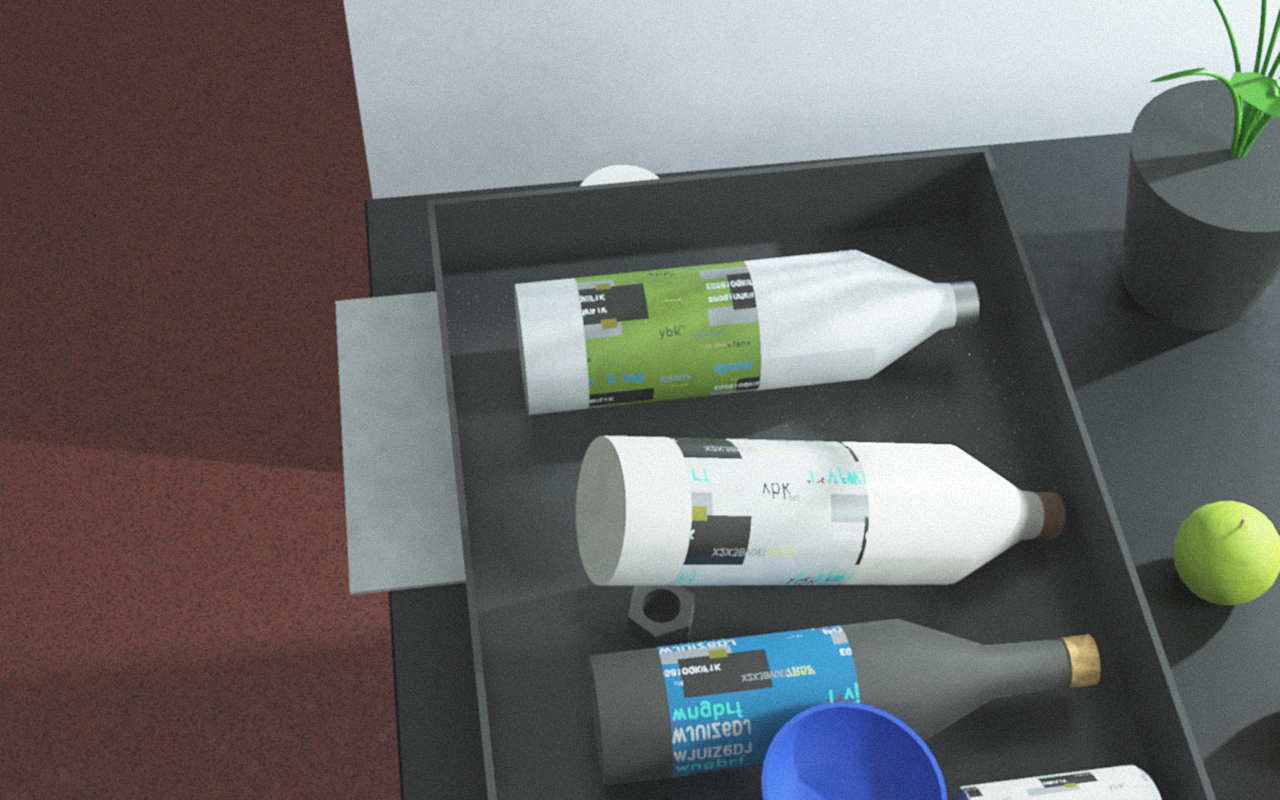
**The nut at column 657, row 630 and pixel column 1074, row 214: which is further from the camera?**
Pixel column 1074, row 214.

**Pixel column 693, row 498 and pixel column 976, row 398: which is further from the camera?**
Pixel column 976, row 398.

**Looking at this photo, what's the depth of the bottle at column 724, row 328 (feet)? No need to be exact. Say it as you would aloud.**
Four feet.

**Which is further into the scene, pixel column 976, row 762 or pixel column 1090, row 334?**
Pixel column 1090, row 334.

